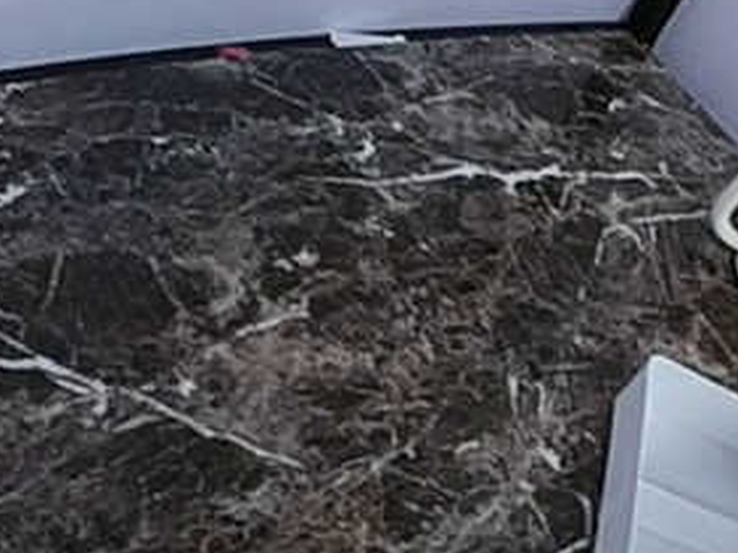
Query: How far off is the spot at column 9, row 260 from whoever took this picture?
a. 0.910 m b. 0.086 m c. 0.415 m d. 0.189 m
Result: c
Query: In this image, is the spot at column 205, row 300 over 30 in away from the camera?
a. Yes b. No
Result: b
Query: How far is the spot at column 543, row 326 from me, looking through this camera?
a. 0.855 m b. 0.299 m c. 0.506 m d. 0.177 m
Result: c
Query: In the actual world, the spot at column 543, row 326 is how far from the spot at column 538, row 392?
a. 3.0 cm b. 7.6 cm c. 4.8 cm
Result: c
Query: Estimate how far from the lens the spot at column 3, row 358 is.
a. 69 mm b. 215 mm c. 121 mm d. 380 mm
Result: d
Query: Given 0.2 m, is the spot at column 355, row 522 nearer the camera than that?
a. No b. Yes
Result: a
